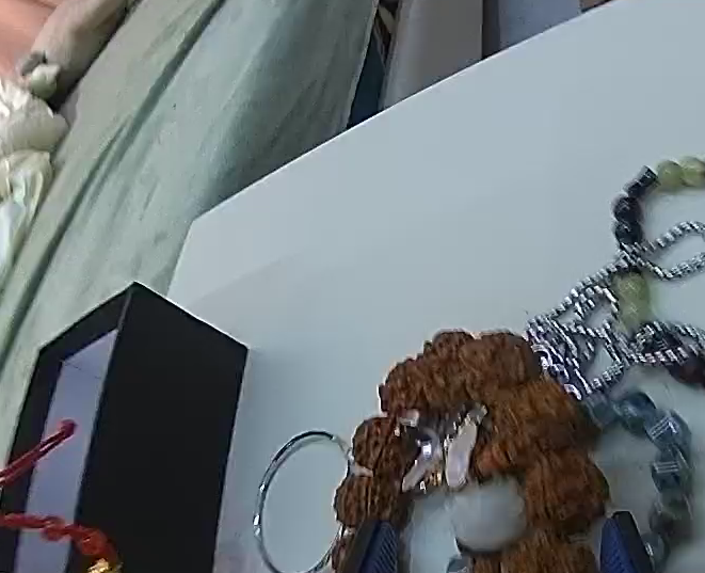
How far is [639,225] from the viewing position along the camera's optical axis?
16.9 cm

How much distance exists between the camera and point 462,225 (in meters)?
0.223

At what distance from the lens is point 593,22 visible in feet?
0.761

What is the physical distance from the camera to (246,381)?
0.270 metres

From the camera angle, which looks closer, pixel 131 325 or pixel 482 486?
pixel 482 486

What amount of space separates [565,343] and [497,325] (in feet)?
0.085

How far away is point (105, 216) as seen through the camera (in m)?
0.586

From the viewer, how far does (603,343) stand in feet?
0.524

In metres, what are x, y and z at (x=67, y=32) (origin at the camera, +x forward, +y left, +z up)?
(1.579, 0.800, 0.694)

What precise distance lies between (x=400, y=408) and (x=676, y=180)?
0.327 ft

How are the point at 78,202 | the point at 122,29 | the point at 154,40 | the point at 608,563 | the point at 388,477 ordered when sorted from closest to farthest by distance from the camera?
the point at 608,563 < the point at 388,477 < the point at 78,202 < the point at 154,40 < the point at 122,29

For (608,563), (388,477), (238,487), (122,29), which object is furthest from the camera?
(122,29)

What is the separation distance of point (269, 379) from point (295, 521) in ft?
0.215

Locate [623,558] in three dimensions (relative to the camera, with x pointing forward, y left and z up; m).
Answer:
(0.094, -0.043, -0.044)

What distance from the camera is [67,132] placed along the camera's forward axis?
1212 millimetres

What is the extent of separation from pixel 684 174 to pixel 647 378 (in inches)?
2.37

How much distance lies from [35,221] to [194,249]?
73.0 centimetres

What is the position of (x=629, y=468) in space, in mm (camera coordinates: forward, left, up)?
(139, -64, -42)

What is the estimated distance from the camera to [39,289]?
66.3cm

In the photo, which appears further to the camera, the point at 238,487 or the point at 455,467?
the point at 238,487

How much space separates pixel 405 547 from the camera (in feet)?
0.569

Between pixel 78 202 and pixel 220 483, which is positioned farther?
pixel 78 202

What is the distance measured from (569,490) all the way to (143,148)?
579 millimetres
